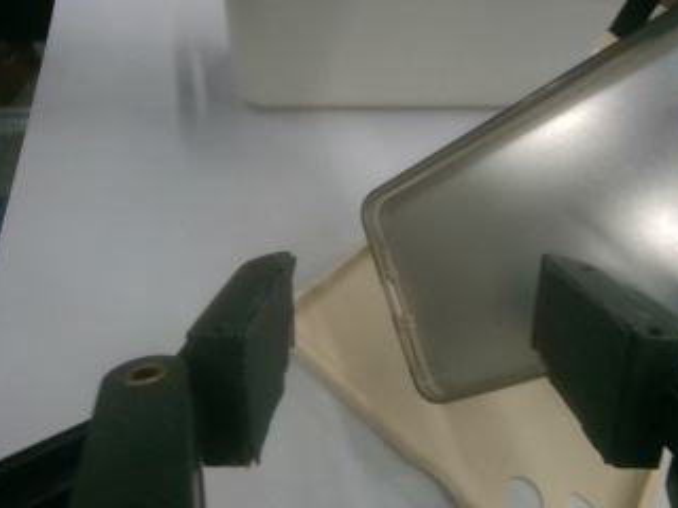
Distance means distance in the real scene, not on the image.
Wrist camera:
- How long would a straight line from point [263, 32] to point [219, 439] be? Answer in a sentence.
- That's roughly 254 mm.
- What is the distance between the camera and point [136, 24]? Answer in a sentence.
- That's 360 mm.
- Which of point [70, 168] and point [609, 396] is at the greater distance from the camera? Answer in a sentence.
- Point [70, 168] is deeper.
- Can you tell how far point [263, 32] is from the camera? Answer in a sentence.
- I'd estimate 271 mm.
- Guess how far point [219, 439] is from the lens. Tell me briefly.
- 73 mm from the camera.
- At what distance from the camera does point [306, 286] appear? Answer in a sentence.
- That's 226 mm.
- How far would I have to move to get from point [198, 310] to point [306, 286] in a straight line? Answer in a sentence.
- I'd say 50 mm.
- Checking: how far is point [198, 310] from my camera right now? Answer in a sentence.
- The depth is 215 mm.
